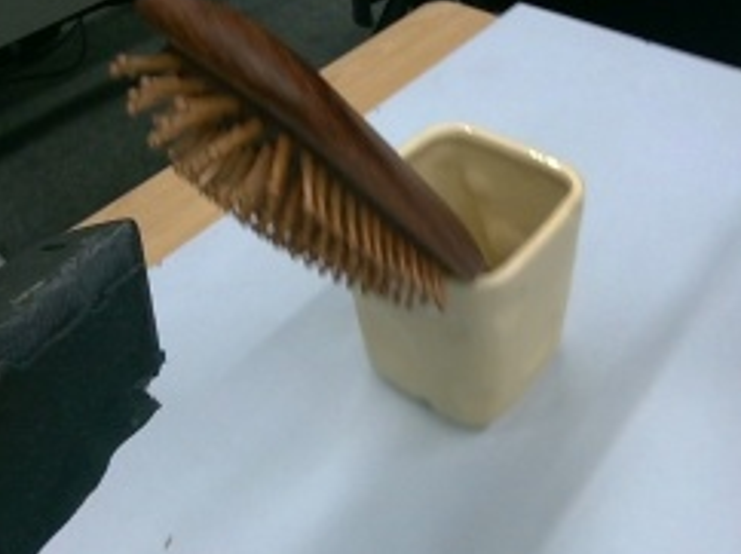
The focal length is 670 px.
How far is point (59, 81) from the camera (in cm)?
179.6
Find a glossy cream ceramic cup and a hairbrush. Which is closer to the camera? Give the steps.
Glossy cream ceramic cup: pixel (463, 353), depth ≈ 27.2 cm
Hairbrush: pixel (362, 191), depth ≈ 19.1 cm
Comparison: 19.1 < 27.2
Answer: hairbrush
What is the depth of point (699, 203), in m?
0.418
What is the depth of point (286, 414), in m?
0.332
